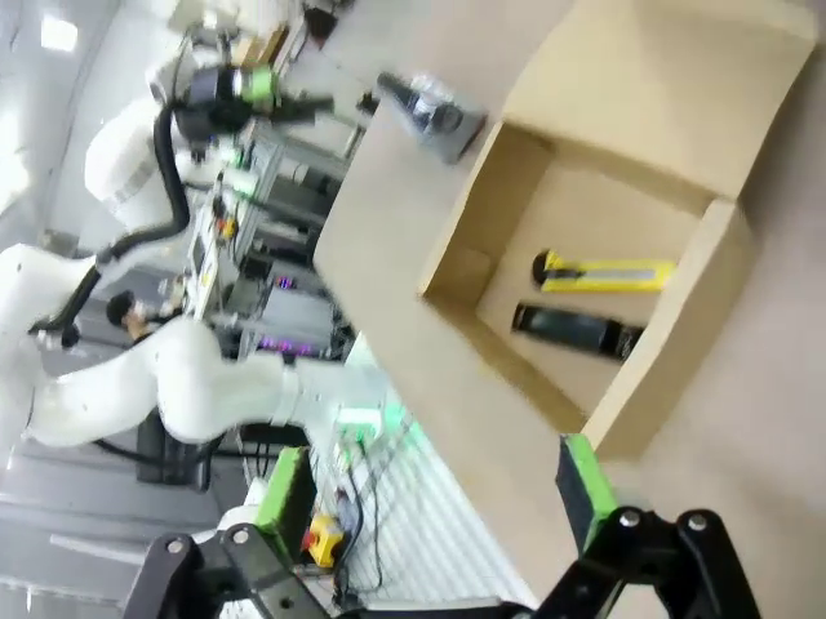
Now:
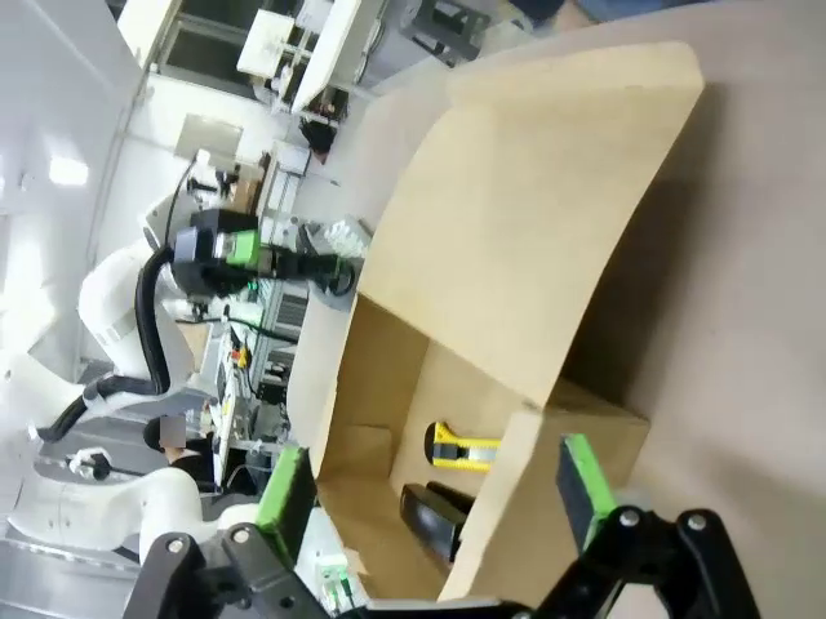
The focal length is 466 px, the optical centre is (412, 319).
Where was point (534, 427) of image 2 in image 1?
[727, 216]
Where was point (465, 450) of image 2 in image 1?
[582, 275]
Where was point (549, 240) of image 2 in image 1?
[724, 99]
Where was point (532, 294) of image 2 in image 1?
[716, 130]
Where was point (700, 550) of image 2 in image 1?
on the gripper
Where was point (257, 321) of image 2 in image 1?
[250, 191]
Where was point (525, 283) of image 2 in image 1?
[709, 122]
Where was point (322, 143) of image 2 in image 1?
[321, 30]
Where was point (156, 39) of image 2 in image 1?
out of view
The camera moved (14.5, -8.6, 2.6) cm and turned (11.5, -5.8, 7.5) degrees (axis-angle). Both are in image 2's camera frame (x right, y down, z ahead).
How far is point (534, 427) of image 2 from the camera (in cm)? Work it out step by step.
Same point in image 1: (727, 216)
Lens distortion: too large to triangulate
Depth by eye ≈ 18.1 cm
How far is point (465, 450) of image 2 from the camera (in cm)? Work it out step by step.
Same point in image 1: (582, 275)
Lens distortion: too large to triangulate
Depth by eye ≈ 34.6 cm
